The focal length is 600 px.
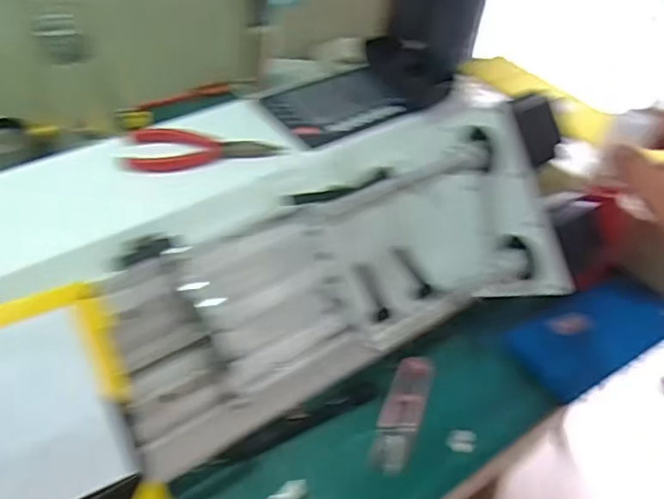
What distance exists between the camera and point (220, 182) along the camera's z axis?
47.4 centimetres

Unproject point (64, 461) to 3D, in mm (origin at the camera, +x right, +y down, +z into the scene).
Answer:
(-151, 119, 337)

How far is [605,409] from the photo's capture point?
1220 mm

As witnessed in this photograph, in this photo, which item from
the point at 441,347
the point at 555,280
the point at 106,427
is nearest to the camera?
the point at 106,427

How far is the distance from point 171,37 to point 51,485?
0.839m

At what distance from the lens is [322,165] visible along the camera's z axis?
1.583 feet

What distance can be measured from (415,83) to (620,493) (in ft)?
3.426

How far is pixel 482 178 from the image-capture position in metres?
0.434

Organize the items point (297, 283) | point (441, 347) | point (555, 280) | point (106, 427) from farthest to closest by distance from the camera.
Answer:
point (441, 347), point (297, 283), point (555, 280), point (106, 427)

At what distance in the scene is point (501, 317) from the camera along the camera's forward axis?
0.540 m

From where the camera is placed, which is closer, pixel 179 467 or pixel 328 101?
pixel 179 467

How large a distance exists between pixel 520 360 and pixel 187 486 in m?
0.286

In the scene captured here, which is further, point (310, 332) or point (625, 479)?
point (625, 479)

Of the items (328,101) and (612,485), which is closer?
(328,101)

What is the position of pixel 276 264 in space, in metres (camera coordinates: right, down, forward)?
(-0.041, 0.011, 0.448)

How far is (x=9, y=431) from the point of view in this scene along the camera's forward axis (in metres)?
0.331

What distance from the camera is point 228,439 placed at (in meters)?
0.443

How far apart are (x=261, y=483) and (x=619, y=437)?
101.2 cm

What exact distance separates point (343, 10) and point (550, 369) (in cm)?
71.5

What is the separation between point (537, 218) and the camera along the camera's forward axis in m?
0.409

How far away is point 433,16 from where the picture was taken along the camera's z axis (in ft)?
2.986

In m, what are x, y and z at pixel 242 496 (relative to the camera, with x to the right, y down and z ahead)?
(-0.063, 0.173, 0.420)

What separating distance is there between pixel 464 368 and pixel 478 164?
0.179 metres
